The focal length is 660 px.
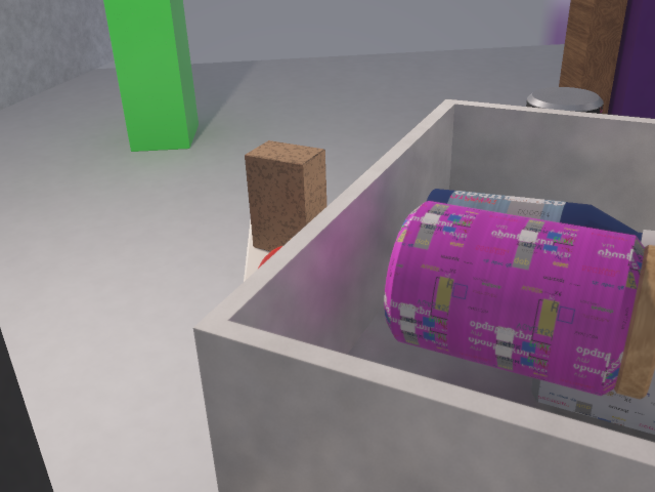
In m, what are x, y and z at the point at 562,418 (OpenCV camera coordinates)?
(0.090, 0.066, 0.258)

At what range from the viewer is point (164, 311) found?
1.99 metres

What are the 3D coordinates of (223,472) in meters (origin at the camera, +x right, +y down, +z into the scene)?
(-0.057, 0.123, 0.359)

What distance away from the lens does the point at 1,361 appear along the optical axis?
76.0 centimetres

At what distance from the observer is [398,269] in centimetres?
36.6

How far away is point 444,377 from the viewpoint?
0.46 metres

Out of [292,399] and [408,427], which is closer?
[408,427]

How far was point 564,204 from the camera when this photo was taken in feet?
1.42

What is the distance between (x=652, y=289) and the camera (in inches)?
12.73

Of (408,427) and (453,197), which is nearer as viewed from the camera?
(408,427)

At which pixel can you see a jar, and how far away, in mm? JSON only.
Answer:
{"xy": [531, 296], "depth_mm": 338}

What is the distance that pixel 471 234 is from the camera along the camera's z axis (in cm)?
36.1

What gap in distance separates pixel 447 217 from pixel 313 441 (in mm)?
144

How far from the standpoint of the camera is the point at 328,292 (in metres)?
0.43

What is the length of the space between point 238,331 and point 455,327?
0.394ft

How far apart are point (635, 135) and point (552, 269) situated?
0.28 metres

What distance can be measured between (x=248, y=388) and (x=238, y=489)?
0.08 metres

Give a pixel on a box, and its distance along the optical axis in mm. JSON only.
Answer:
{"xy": [284, 191], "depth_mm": 586}
